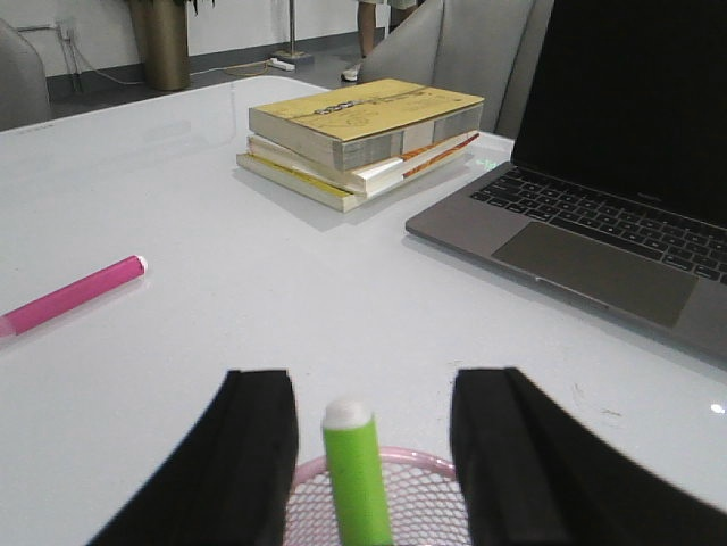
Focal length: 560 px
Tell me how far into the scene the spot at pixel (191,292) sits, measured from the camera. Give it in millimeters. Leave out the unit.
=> 398
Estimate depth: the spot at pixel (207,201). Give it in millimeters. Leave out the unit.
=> 520
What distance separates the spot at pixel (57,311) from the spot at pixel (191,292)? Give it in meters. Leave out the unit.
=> 0.083
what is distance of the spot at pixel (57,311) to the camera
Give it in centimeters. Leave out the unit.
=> 36.2
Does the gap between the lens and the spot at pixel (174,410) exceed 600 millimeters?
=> No
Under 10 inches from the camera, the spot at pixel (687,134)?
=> No
